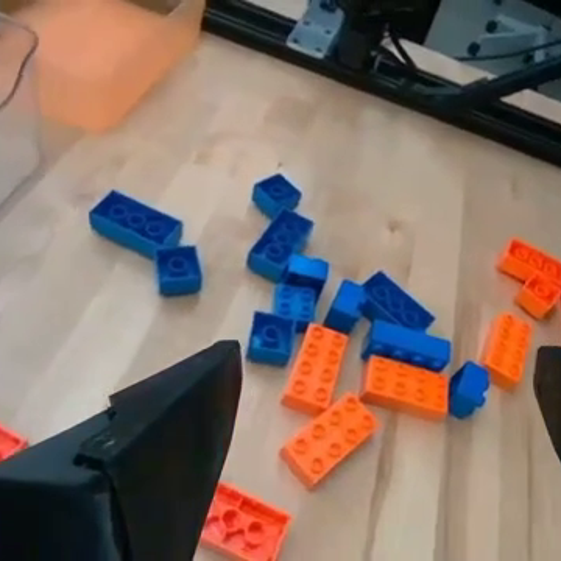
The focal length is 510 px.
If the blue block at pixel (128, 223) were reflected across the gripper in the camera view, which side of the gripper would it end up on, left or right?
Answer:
right
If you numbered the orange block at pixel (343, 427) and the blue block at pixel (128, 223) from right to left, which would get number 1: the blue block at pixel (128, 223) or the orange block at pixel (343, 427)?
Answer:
the orange block
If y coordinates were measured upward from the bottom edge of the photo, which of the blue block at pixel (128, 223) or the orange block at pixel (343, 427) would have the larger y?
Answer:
the blue block
